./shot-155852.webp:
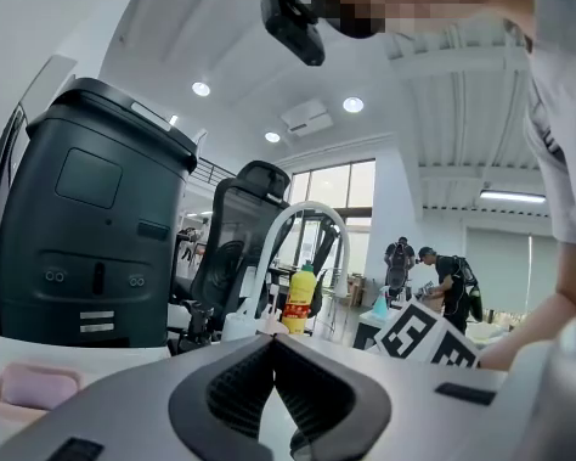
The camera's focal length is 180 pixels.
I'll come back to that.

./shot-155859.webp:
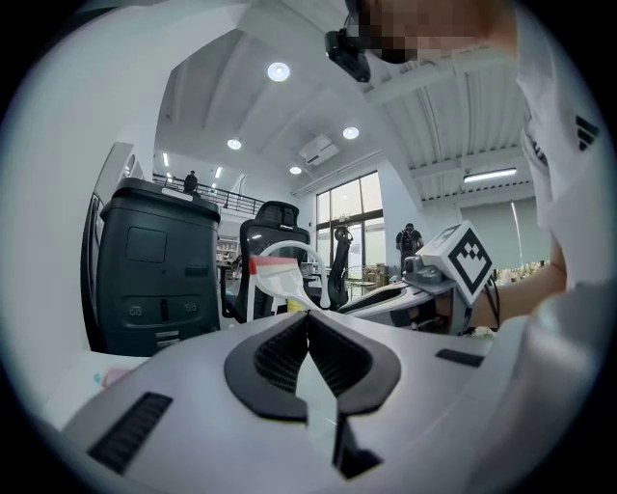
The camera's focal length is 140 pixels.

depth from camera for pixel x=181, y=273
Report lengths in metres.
~0.48 m

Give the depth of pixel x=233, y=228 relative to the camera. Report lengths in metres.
~5.17 m

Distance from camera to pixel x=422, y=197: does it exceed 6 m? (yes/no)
no

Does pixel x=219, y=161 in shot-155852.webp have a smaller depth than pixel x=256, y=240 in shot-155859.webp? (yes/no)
no

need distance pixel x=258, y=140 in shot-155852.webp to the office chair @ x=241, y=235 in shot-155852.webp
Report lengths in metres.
~6.17 m

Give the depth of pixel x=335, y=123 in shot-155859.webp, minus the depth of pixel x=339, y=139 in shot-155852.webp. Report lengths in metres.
-1.44 m

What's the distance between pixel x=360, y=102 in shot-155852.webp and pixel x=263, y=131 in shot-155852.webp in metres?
~3.14 m

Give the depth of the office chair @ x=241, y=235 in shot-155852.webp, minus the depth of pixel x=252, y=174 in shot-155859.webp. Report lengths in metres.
-4.41 m

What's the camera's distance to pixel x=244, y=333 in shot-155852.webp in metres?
~0.26 m

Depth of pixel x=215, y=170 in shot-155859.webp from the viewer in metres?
~4.77 m

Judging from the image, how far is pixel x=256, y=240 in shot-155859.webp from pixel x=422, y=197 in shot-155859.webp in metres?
~4.31 m

